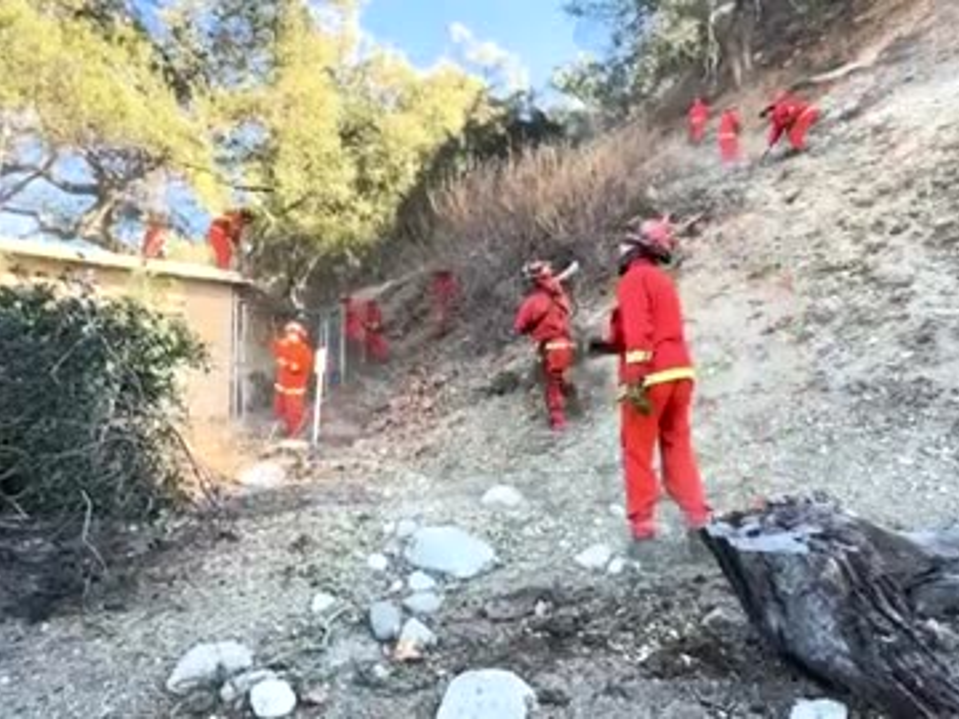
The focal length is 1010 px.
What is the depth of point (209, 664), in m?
4.234
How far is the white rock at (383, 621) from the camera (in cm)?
454.7
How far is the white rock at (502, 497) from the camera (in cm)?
673.8
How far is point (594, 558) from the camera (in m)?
5.246
